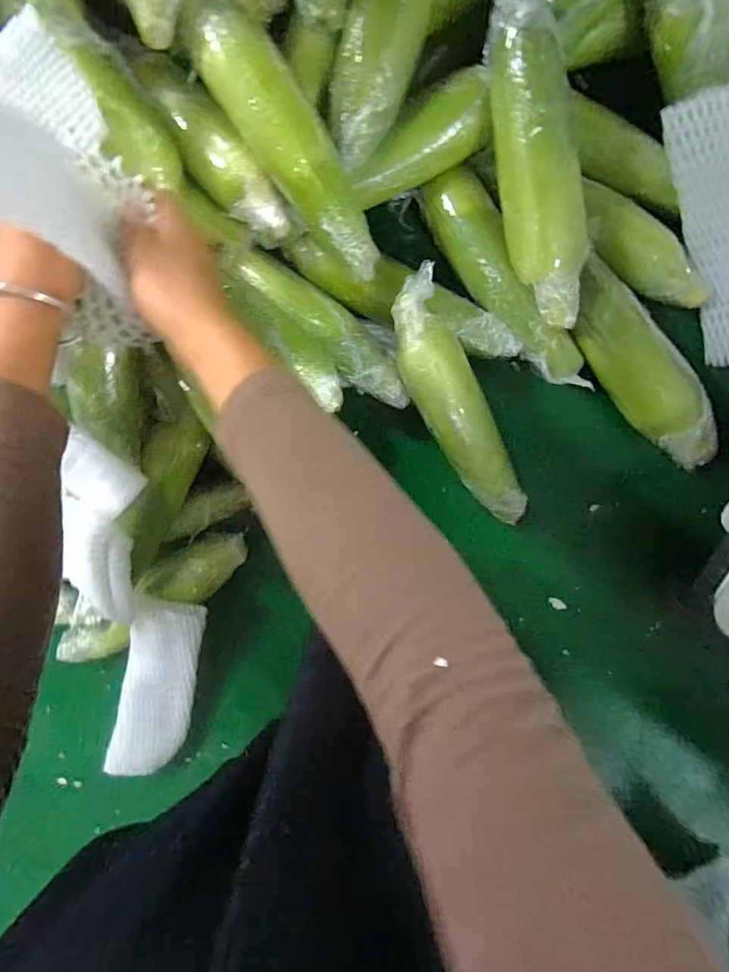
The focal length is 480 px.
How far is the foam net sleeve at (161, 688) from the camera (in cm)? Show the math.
Opposite edges: (171, 602), (137, 777)
True size ~ 18.0 cm
Size in pixels = sqrt((171 - 137)**2 + (777 - 602)**2) = 178 px
Distance from the camera = focal length * true size / size in pixels = 480 * 18.0 / 178 = 48.5 cm
